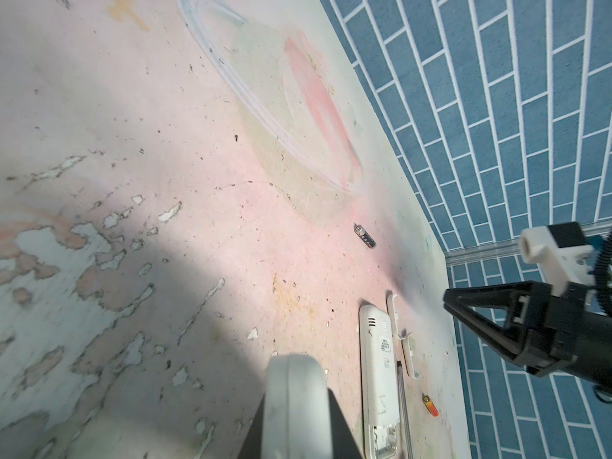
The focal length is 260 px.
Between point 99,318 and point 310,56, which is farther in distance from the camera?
point 310,56

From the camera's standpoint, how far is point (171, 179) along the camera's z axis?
141mm

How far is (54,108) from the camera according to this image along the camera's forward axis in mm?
107

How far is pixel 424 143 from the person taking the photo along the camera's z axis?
1.926 feet

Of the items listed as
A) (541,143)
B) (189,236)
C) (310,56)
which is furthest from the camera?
(541,143)

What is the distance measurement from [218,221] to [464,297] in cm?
26.3

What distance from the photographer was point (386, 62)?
1.589 feet

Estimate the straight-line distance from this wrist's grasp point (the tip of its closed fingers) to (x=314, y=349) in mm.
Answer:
117

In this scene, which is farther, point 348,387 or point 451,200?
point 451,200

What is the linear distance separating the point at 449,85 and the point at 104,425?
1.995 feet

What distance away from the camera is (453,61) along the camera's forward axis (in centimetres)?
46.7

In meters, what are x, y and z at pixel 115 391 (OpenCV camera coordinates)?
(-0.077, 0.061, 0.096)

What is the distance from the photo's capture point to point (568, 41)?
426 millimetres

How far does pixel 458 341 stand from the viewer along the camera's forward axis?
735mm

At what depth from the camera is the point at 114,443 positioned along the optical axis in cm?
9.1

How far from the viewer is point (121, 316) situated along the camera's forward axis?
0.344 feet

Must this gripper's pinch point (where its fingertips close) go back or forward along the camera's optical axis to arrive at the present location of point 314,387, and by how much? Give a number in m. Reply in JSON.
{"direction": "back", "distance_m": 0.019}

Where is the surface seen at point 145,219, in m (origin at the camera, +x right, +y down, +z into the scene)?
(-0.079, -0.004, 0.124)

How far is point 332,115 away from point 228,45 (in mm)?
166

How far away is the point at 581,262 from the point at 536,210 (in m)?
0.543

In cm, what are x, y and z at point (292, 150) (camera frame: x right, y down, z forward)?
(-1.4, -6.7, 24.6)

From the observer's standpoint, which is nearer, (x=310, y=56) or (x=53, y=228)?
(x=53, y=228)

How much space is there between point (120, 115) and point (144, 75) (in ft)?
0.103

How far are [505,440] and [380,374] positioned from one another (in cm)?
59.8

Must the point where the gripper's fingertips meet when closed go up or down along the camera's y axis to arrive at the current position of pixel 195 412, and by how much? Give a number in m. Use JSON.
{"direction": "down", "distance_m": 0.025}

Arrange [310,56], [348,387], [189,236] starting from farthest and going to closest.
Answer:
1. [310,56]
2. [348,387]
3. [189,236]

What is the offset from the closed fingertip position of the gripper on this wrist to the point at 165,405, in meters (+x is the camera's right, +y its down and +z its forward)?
(-0.060, 0.016, 0.019)
